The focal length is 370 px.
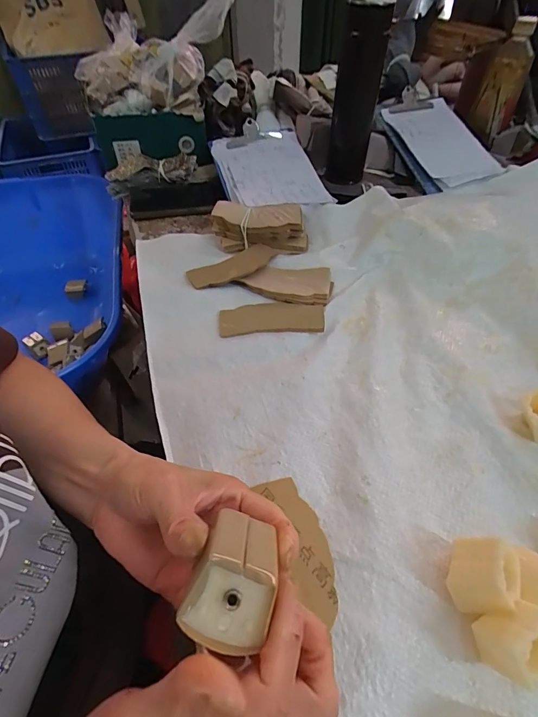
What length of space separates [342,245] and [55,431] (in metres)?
0.385

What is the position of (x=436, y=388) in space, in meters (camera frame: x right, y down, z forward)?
(0.159, 0.028, 0.347)

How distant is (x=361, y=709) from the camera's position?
7.99 inches

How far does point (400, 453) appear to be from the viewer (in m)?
0.300

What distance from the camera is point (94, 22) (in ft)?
4.951

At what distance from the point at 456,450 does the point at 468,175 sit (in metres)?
0.530

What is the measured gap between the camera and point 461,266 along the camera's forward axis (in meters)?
0.451

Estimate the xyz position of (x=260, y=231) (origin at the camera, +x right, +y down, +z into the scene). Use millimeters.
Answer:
(-11, -160, 463)

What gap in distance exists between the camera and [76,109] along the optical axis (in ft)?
5.099

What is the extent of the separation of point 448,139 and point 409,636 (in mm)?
702

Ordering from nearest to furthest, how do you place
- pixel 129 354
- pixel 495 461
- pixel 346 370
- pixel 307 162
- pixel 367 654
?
pixel 367 654 < pixel 495 461 < pixel 346 370 < pixel 307 162 < pixel 129 354

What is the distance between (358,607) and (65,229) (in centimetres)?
92.3

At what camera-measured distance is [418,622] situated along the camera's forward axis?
229mm

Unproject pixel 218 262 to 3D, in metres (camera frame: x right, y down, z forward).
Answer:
(-0.064, -0.122, 0.466)

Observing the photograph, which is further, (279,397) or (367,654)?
(279,397)

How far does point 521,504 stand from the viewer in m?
0.278

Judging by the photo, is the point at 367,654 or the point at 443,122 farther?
the point at 443,122

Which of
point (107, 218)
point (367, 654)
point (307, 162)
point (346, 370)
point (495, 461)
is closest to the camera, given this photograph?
point (367, 654)

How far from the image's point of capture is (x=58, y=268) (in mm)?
880

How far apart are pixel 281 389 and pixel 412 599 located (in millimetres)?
181

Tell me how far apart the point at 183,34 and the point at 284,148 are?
0.758 feet

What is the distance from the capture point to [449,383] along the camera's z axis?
0.347 metres

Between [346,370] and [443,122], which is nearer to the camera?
[346,370]
